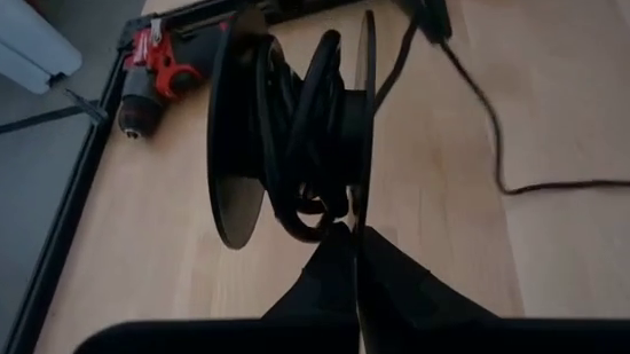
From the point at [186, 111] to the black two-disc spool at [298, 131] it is 418 mm.
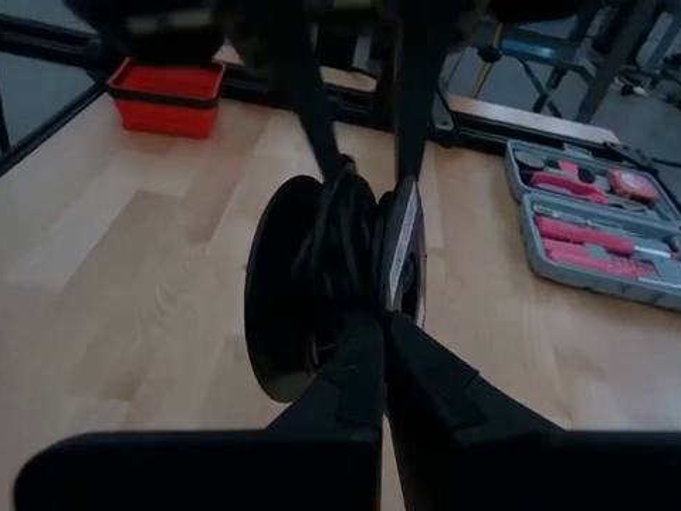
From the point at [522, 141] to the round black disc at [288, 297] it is 584 mm.
